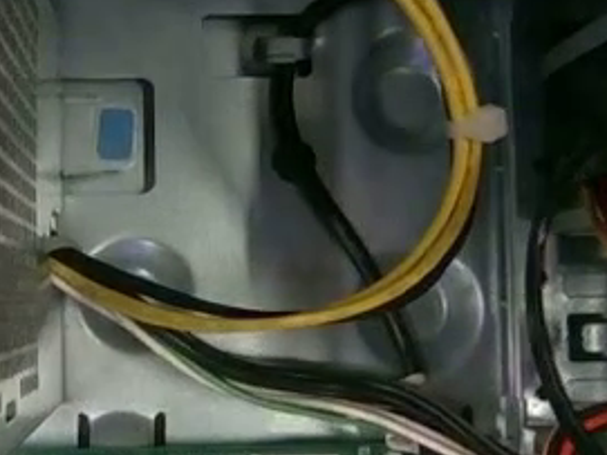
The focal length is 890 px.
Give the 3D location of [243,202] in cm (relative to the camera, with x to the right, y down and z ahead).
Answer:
(-1.4, -0.6, 20.9)

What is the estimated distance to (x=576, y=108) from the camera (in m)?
0.196

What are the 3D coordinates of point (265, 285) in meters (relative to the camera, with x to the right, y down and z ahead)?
(-0.009, 0.014, 0.208)

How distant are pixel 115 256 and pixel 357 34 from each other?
7.8 cm

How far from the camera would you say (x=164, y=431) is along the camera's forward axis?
0.199 m

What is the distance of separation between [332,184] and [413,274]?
6.4 cm

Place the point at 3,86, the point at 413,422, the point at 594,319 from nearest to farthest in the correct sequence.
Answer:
1. the point at 3,86
2. the point at 413,422
3. the point at 594,319

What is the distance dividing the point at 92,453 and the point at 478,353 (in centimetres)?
9.2

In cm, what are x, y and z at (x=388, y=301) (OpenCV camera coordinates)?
(1.4, 1.3, 15.5)

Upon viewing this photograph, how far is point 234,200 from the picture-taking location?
0.684ft

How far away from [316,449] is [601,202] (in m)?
0.079

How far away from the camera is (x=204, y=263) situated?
8.11 inches

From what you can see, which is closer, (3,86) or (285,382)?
(3,86)

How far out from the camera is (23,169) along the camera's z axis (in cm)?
14.8

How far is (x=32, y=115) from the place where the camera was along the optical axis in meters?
0.159

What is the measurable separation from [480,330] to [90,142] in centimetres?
10.1

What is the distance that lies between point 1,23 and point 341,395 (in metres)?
0.108

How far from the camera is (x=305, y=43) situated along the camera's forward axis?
8.31 inches

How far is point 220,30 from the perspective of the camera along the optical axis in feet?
0.697

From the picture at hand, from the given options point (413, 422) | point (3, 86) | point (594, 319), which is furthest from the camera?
point (594, 319)

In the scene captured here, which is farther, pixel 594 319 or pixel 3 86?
pixel 594 319

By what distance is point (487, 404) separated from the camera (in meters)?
0.212

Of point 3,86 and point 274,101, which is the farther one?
point 274,101
